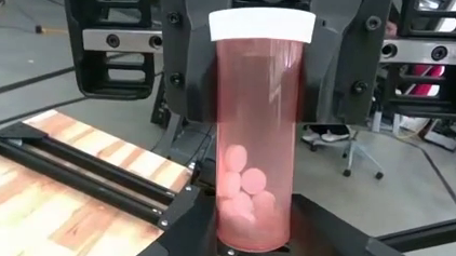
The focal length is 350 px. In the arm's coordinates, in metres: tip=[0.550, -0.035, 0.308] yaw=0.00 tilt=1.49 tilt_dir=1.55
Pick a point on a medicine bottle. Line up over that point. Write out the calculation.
Medicine bottle: at (254, 137)
Spot straight below the gripper: (250, 211)
Gap right in the image ≈ -0.009 m
Gap up in the image ≈ -0.005 m (measured in the arm's xy plane; from this camera angle, the point appears above the landing spot)
Image right, in the arm's axes = (cos(yaw), sin(yaw)) = (cos(0.00), sin(0.00)) = (1.000, 0.000)
Image up, in the arm's axes = (-sin(yaw), cos(yaw)) = (0.000, 1.000)
Move = gap right × image right + gap up × image up = -0.009 × (1.000, 0.000) + (-0.005) × (0.000, 1.000) = (-0.009, -0.005) m
Goal = tip + move = (0.550, -0.035) + (-0.009, -0.005) = (0.541, -0.040) m
Length of the move = √((-0.009)² + (-0.005)²) = 0.010 m
Lined up before moving (within 0.02 m)? 0.010 < 0.02, so yes
